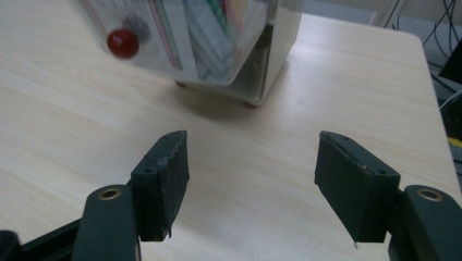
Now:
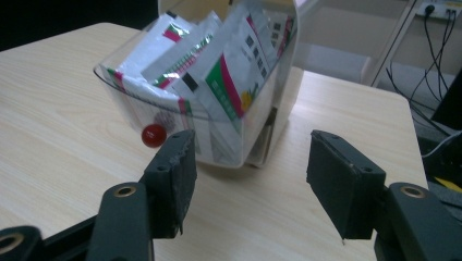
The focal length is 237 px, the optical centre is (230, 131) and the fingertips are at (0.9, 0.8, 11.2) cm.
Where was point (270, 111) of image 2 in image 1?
[265, 27]
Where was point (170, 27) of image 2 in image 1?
out of view
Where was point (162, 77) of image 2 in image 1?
out of view
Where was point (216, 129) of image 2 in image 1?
[195, 23]
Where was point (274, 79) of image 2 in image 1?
out of view
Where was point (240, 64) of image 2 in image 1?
out of view
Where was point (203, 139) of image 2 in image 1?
[182, 44]
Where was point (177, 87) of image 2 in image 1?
out of view
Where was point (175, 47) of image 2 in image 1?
out of view
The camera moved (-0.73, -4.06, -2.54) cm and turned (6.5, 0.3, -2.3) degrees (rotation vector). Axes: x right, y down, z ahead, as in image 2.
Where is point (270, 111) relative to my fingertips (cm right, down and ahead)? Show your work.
In image 1: (265, 27)
Lens distortion: small
Without the rotation = (265, 27) rotated by (-6.5, -0.3, 2.3) degrees = (266, 59)
Disparity in y = 59 − 111 = -52 px
Pixels from centre = 59 − 131 = -72 px
Depth = (focal length × move down − pixels from centre × move ahead) / disparity = (237 × (-4.06) − (-72) × (-2.54)) / (-52) = (-962.22 − 182.88) / (-52) = -1145.1 / (-52) = 22.0 cm
Right of the camera = (x − centre x) × depth / focal length = (270 − 230) × 22.0 / 237 = 3.7 cm
Down from the camera = (y − centre y) × depth / focal length = (111 − 131) × 22.0 / 237 = -1.9 cm
Offset = (right, down, depth) − fingertips = (3.7, -1.9, 22.0) − (0.9, 0.8, 11.2) = (2.8, -2.7, 10.8) cm
Is that point where the fingertips would close? no
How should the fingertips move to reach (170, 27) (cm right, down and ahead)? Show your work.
In image 1: out of view, so can't triangulate
Estimated depth ≈ 19.6 cm
Right of the camera = (x − centre x) × depth / focal length = (170 − 230) × 19.6 / 237 = -5.0 cm
Down from the camera = (y − centre y) × depth / focal length = (27 − 131) × 19.6 / 237 = -8.6 cm
Offset = (right, down, depth) − fingertips = (-5.0, -8.6, 19.6) − (0.9, 0.8, 11.2) = (-5.9, -9.4, 8.4) cm
Is that point where the fingertips would close? no
